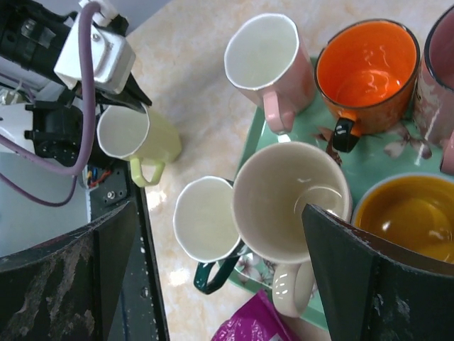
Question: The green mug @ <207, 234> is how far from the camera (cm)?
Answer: 28.8

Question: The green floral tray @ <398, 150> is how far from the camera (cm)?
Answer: 30.1

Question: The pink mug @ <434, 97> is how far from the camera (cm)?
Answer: 20.9

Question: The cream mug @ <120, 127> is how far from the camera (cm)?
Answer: 39.6

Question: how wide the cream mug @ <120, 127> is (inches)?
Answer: 4.4

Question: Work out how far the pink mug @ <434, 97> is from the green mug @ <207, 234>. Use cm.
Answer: 22.9

